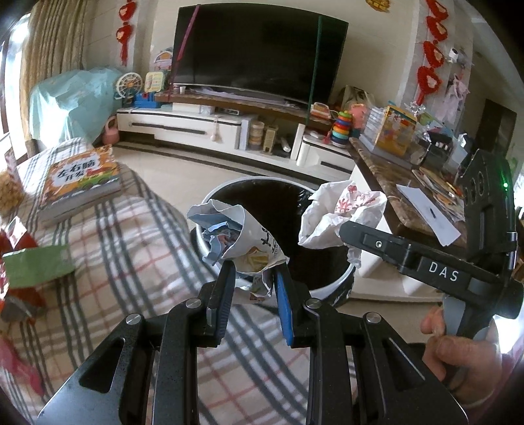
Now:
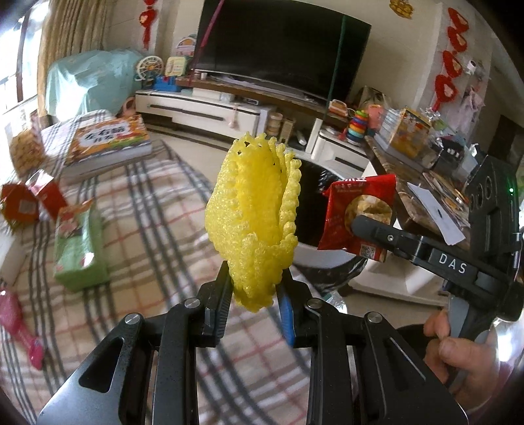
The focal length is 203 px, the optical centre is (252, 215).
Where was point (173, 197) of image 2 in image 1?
[139, 242]
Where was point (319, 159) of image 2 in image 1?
[304, 165]
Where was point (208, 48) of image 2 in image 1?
[186, 60]
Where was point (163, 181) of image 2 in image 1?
[131, 224]
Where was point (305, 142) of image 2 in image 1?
[289, 149]
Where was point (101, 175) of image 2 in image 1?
[73, 217]
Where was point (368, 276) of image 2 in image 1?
[362, 283]
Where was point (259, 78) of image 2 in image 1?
[239, 87]
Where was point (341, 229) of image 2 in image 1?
moved
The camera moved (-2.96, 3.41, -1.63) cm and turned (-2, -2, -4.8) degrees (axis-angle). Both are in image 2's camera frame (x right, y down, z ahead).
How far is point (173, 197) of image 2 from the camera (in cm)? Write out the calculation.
In image 1: (139, 242)
Lens distortion: too large to triangulate
Estimated depth ≈ 22.4 cm
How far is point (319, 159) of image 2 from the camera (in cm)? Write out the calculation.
In image 1: (304, 165)
Lens distortion: small
Without the rotation = (304, 165) rotated by (2, 2, 4.8) degrees = (317, 162)
Shift in y = 162 - 159 = 3 px, too small to triangulate
Estimated depth ≈ 128.4 cm
